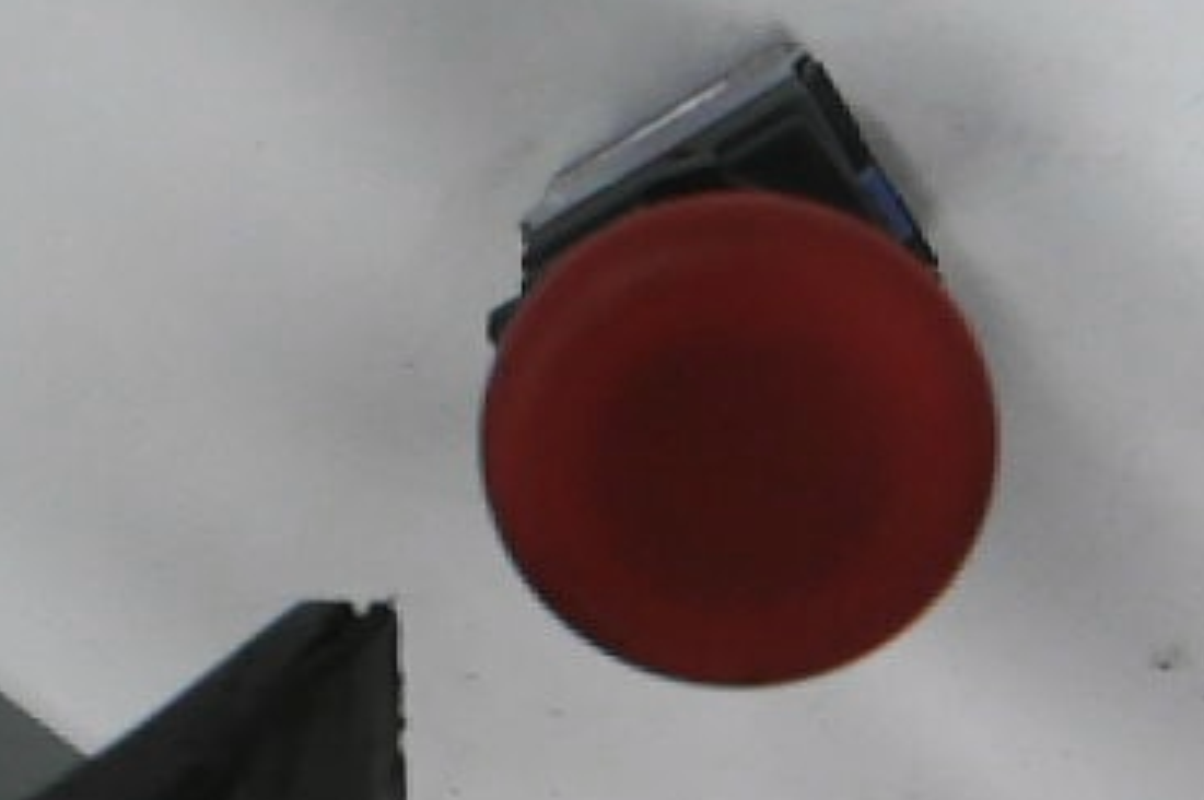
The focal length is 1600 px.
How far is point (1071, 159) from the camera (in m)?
0.191
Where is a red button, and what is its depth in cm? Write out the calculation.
Position in the image: (736, 434)
Opposite edges: (483, 439), (995, 439)
Apparent size = 995 - 483 = 512 px
Actual size ≈ 3.8 cm
Distance = focal length * actual size / apparent size = 1600 * 3.8 / 512 = 11.9 cm
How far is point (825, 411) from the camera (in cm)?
11.8
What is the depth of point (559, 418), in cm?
11.7
